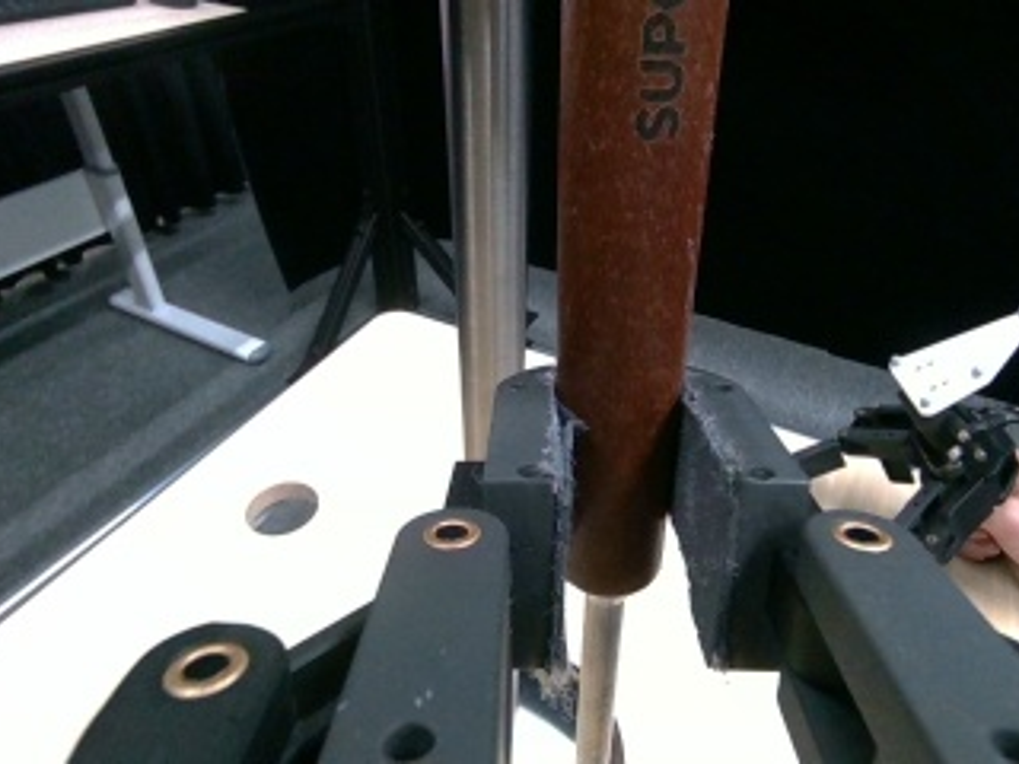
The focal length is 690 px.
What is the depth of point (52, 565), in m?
1.196
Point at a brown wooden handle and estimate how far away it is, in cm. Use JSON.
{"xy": [641, 46], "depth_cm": 7.5}
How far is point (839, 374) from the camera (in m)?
1.522
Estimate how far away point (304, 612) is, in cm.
42.3
